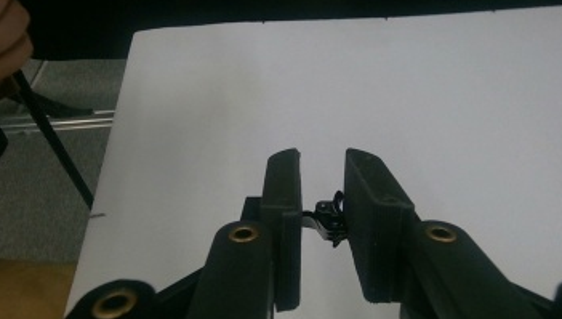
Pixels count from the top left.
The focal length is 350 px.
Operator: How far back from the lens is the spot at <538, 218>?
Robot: 21.2 cm.
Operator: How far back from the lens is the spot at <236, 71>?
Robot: 30.1 cm.
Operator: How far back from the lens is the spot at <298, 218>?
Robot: 7.4 cm.
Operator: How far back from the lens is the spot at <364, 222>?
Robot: 7.8 cm.
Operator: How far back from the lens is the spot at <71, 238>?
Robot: 99.2 cm.
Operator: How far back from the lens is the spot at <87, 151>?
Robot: 116.8 cm.
